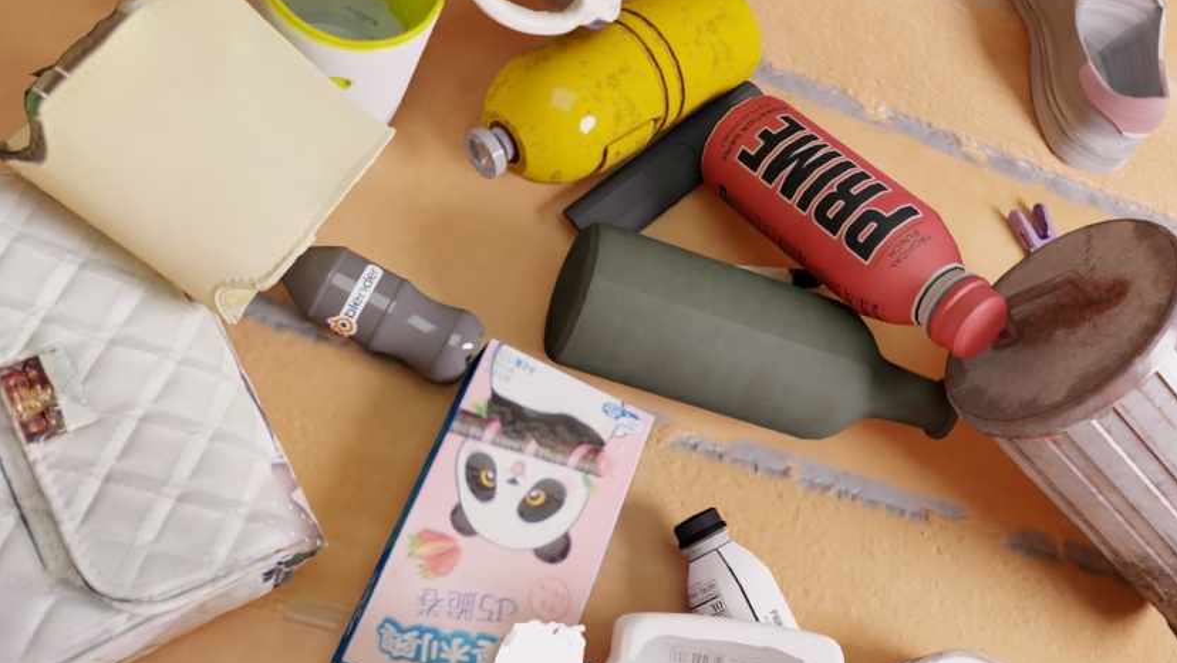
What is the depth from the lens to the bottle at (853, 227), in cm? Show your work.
Edge pixels: (714, 126), (996, 337)
Actual size across the line of sight ≈ 17.5 cm
Size in the image = √((996 − 714)² + (337 − 126)²) = 352 px
Focal length ≈ 1300 px
Depth = focal length × actual size ÷ size in the image = 1300 × 17.5 ÷ 352 = 64.6 cm
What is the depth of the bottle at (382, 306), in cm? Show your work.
Edge pixels: (292, 265), (474, 360)
Actual size across the line of sight ≈ 9.3 cm
Size in the image = √((474 − 292)² + (360 − 265)²) = 205 px
Depth = focal length × actual size ÷ size in the image = 1300 × 9.3 ÷ 205 = 59.0 cm
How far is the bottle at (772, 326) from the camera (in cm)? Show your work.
Edge pixels: (552, 292), (957, 417)
Actual size across the line of sight ≈ 20.7 cm
Size in the image = √((957 − 552)² + (417 − 292)²) = 424 px
Depth = focal length × actual size ÷ size in the image = 1300 × 20.7 ÷ 424 = 63.5 cm
